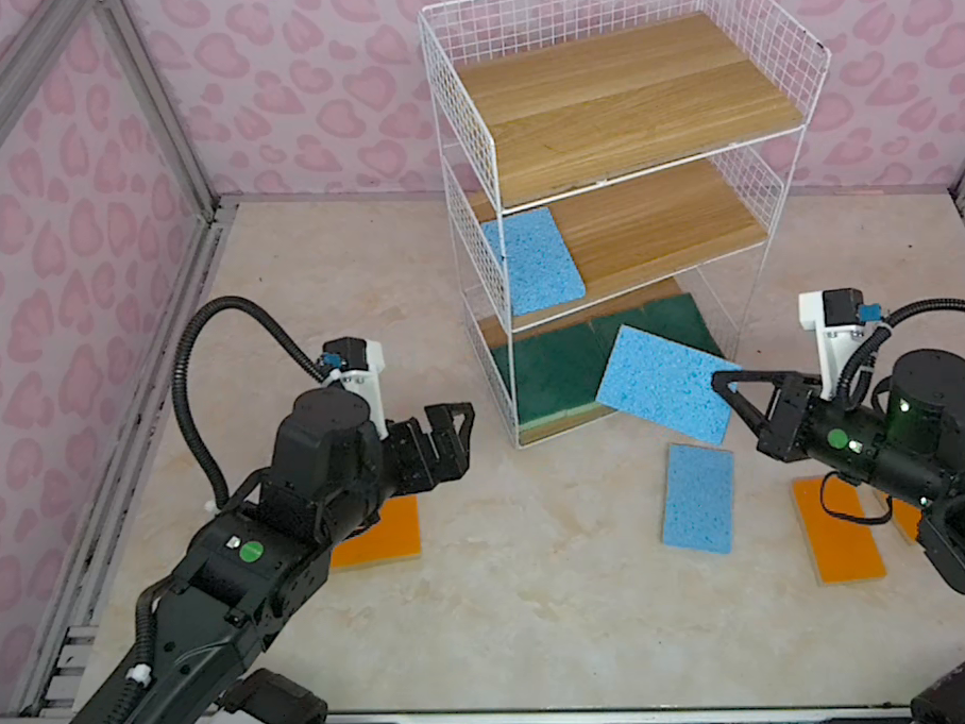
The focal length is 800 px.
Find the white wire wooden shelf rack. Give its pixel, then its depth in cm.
(606, 138), 70.0 cm
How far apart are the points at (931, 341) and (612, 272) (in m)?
0.518
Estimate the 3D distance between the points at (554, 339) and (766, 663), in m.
0.436
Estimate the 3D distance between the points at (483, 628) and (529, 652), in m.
0.054
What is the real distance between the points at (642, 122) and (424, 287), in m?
0.510
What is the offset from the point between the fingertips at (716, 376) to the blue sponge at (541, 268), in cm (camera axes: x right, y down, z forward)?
-16.0, -9.8, 8.0
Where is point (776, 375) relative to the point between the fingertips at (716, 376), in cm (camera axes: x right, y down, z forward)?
3.9, -0.8, -5.2
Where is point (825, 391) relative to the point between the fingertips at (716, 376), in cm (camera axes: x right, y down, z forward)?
6.9, 0.0, -8.5
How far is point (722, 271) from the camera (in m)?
1.142
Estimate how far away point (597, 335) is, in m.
1.042
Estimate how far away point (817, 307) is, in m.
0.661
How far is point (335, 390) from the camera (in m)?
0.617
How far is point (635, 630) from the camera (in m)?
0.833
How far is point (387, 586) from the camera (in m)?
0.862
